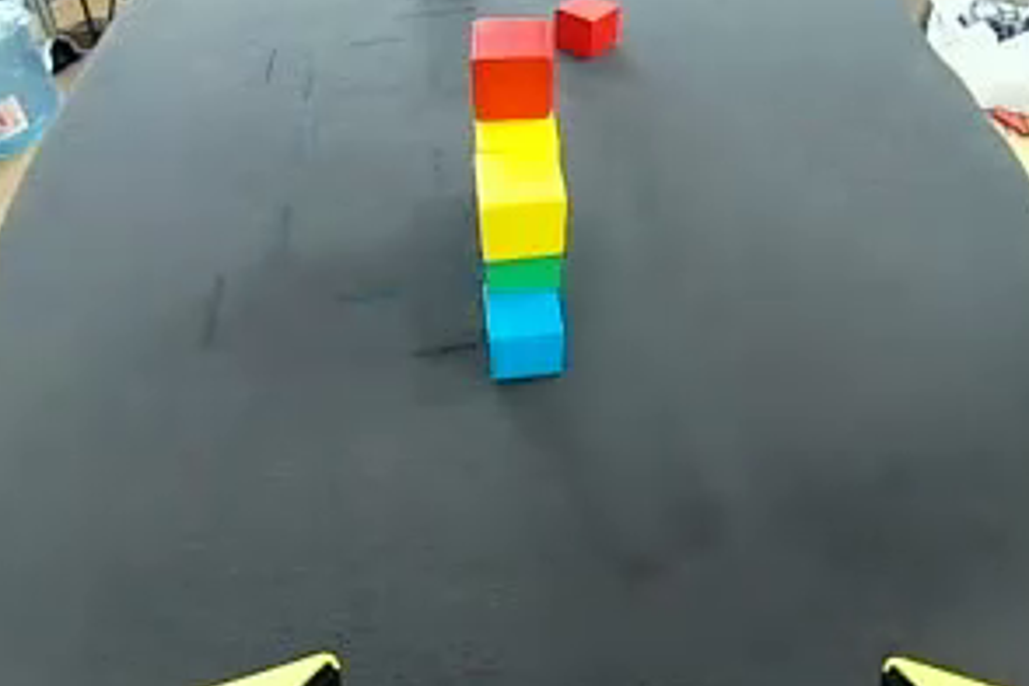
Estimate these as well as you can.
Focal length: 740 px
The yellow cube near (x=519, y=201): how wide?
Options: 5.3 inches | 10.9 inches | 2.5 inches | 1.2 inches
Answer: 1.2 inches
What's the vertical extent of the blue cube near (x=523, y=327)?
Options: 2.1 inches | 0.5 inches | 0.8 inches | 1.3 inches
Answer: 1.3 inches
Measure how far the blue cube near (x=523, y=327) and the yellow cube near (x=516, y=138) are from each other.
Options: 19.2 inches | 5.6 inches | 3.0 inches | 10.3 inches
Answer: 3.0 inches
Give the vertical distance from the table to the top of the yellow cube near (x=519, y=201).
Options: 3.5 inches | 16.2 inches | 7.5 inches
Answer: 3.5 inches
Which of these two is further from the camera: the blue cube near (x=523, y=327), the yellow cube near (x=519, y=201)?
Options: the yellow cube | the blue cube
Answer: the blue cube
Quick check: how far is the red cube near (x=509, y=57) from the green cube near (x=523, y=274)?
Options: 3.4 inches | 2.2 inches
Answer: 3.4 inches
